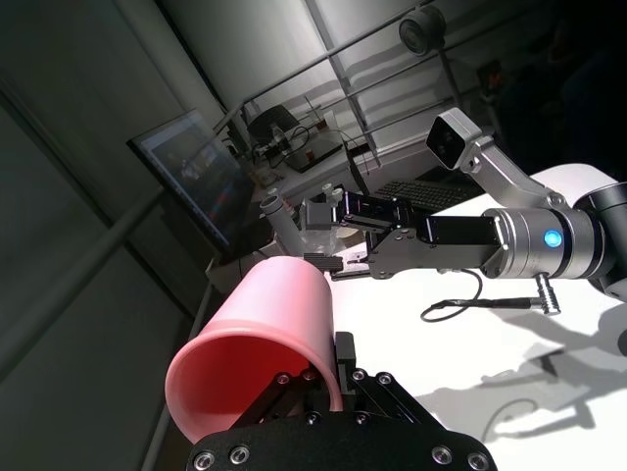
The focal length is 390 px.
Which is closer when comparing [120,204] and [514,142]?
[120,204]

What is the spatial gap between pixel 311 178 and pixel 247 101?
1.990m

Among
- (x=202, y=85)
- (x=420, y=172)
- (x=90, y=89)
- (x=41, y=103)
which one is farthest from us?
(x=202, y=85)

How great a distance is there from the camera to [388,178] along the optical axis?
9.755 feet

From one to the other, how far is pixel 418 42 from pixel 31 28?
200.2 cm

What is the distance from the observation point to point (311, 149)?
1.815m

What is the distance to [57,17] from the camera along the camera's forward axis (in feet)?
5.096

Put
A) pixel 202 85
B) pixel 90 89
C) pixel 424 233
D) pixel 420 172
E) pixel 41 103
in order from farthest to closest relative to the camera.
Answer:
pixel 202 85
pixel 420 172
pixel 90 89
pixel 41 103
pixel 424 233

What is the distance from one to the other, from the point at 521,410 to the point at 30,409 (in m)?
0.892

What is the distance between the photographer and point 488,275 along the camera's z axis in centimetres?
31.3

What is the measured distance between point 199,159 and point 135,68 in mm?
1264

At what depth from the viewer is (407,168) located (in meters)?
2.961

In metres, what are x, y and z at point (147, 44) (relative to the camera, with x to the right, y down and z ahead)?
(-1.019, -1.188, 2.380)

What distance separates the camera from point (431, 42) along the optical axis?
7.530ft

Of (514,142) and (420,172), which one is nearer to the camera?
(514,142)

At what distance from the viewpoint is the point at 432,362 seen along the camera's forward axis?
0.471 metres

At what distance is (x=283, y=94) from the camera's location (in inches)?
126.65

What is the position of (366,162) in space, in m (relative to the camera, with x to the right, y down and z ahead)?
(0.490, -0.627, 3.331)

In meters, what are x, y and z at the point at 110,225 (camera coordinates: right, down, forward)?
(-0.674, -0.032, 1.285)

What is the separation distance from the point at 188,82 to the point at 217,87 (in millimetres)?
465

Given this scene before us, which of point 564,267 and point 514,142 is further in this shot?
point 514,142

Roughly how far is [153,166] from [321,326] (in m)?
0.843

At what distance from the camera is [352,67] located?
2.996 meters
